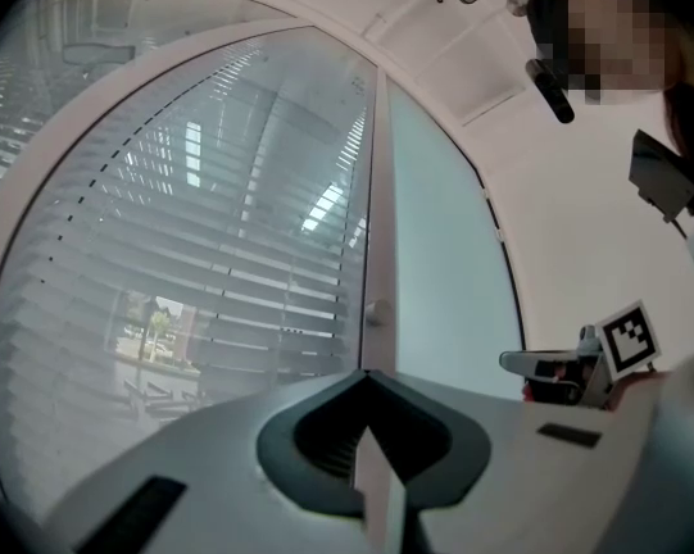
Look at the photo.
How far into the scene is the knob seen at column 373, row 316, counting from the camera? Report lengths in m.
Around 0.211 m.
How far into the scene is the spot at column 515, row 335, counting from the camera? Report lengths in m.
Around 0.644 m.
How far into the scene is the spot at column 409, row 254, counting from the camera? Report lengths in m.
Around 0.367 m.
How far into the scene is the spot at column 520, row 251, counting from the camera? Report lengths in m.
Around 1.013 m.
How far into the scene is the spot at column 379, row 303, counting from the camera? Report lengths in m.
Around 0.217 m.
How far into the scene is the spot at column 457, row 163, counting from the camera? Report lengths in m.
Around 0.874 m.
